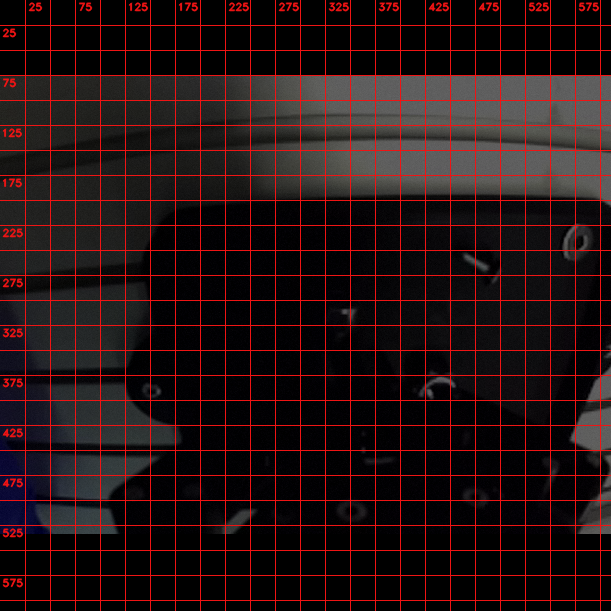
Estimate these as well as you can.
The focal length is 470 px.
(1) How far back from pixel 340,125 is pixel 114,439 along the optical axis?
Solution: 61 millimeters.
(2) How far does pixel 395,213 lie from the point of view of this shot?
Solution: 155 millimeters.
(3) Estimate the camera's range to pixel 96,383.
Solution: 199 millimeters.
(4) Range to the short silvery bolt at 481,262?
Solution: 170 millimeters.
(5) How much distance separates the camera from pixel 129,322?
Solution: 184 millimeters.
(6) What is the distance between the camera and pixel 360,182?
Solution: 163 millimeters.
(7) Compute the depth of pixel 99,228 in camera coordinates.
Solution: 162 millimeters.
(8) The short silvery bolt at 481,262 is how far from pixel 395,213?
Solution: 43 millimeters.
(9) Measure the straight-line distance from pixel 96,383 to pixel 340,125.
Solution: 154 millimeters.
